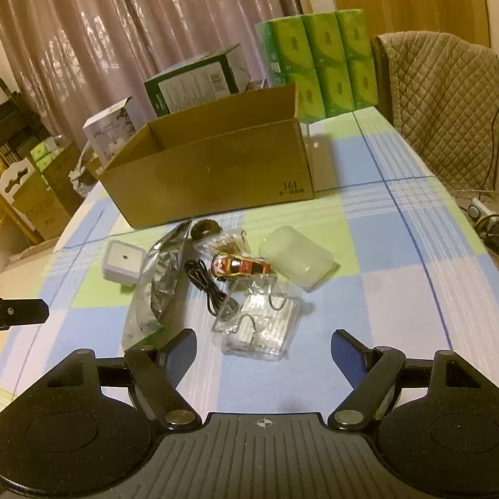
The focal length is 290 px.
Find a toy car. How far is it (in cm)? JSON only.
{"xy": [240, 265], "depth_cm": 31.5}
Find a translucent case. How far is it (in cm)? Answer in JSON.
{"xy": [295, 259], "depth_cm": 31.7}
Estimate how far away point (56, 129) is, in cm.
149.1
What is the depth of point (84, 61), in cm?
116.0
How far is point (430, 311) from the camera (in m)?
0.251
